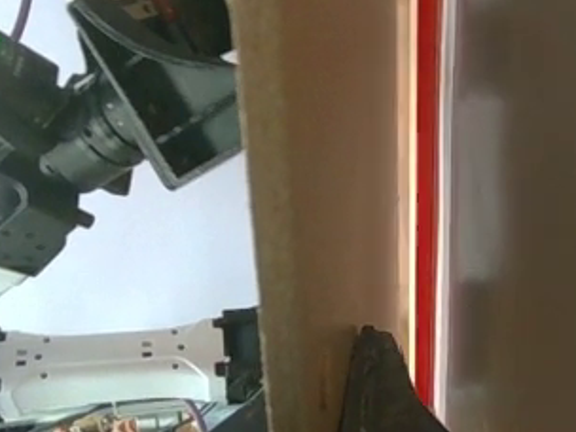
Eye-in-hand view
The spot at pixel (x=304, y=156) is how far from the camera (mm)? 86 millimeters
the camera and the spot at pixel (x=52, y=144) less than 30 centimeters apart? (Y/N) N
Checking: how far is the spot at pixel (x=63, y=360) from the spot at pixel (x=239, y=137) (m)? 0.385 meters
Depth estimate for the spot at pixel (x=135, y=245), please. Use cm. 105.9 centimeters
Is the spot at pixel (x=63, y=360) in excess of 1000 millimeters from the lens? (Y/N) N
